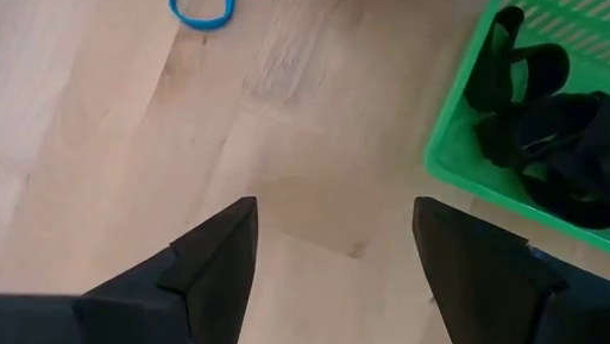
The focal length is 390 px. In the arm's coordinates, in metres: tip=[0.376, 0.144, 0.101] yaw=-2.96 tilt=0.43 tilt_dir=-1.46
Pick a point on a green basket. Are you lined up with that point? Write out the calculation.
Green basket: pixel (585, 114)
Where the gripper would land: (315, 203)
Gap right in the picture ≈ 0.135 m
Gap up in the picture ≈ 0.045 m
Picture right, in the arm's axes = (cos(yaw), sin(yaw)) = (cos(-2.96), sin(-2.96)) = (-0.984, -0.181)
Picture up, in the arm's axes = (-sin(yaw), cos(yaw)) = (0.181, -0.984)
Move = gap right × picture right + gap up × picture up = 0.135 × (-0.984, -0.181) + 0.045 × (0.181, -0.984) = (-0.125, -0.069) m
New position = tip + move = (0.376, 0.144) + (-0.125, -0.069) = (0.251, 0.075) m
Length of the move = √((-0.125)² + (-0.069)²) = 0.143 m
Lined up (within 0.02 m)? 0.143 ≥ 0.02, so no
